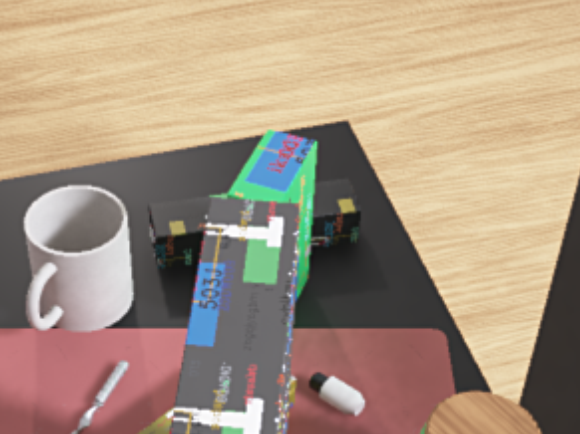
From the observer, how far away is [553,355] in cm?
158.1

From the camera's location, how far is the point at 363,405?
3.233 ft

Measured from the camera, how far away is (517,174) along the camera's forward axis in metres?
2.277

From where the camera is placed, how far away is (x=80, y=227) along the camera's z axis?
1069 mm

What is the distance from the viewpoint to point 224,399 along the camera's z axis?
62.3 cm

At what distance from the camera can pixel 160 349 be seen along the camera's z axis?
1031 mm

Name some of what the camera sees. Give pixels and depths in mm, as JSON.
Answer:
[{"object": "plug", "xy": [337, 393], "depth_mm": 981}, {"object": "mug", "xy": [78, 279], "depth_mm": 999}]

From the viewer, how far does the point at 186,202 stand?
3.638 feet

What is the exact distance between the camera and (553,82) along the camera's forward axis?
2476 millimetres
